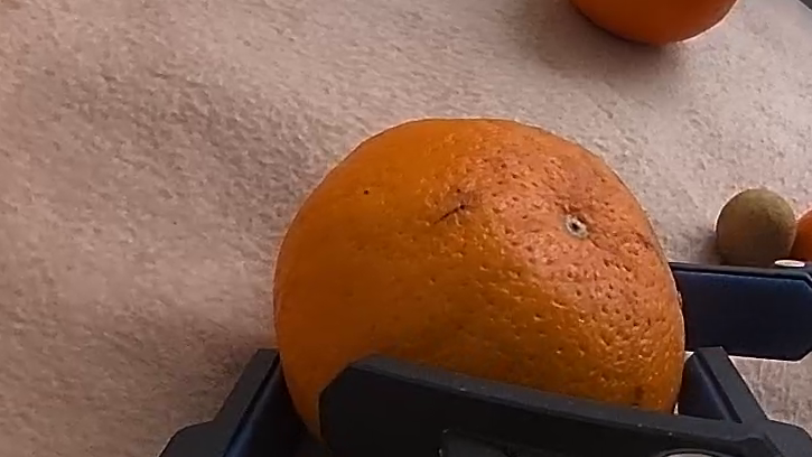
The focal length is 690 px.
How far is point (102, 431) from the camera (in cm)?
9.7
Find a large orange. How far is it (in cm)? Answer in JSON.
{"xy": [477, 246], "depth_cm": 8.9}
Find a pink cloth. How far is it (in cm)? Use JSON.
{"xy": [3, 272], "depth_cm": 10.4}
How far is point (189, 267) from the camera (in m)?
0.124
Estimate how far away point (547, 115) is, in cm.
19.8
